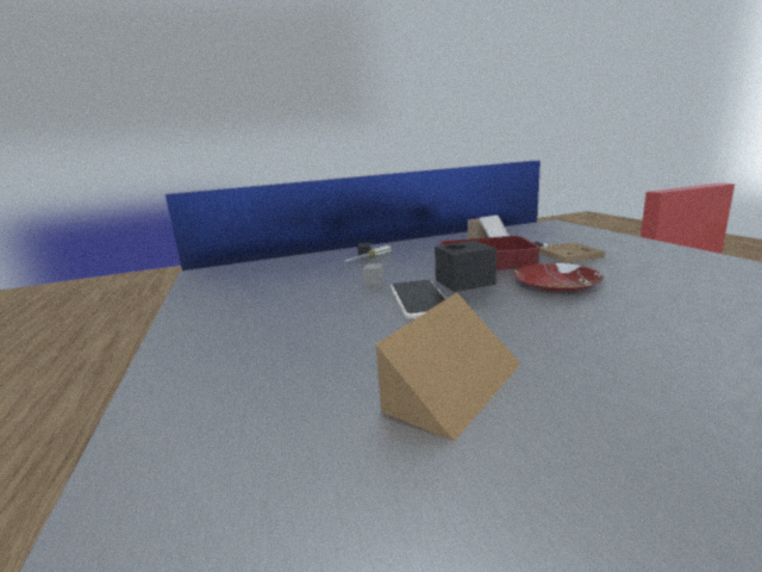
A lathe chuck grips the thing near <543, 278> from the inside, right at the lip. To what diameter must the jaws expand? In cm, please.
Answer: 13.0 cm
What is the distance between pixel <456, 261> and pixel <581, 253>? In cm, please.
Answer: 29.9 cm
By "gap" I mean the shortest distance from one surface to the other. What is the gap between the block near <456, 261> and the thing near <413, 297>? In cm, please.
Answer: 1.6 cm
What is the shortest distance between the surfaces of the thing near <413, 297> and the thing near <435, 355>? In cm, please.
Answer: 9.8 cm
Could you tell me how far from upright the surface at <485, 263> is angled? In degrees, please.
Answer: 0 deg
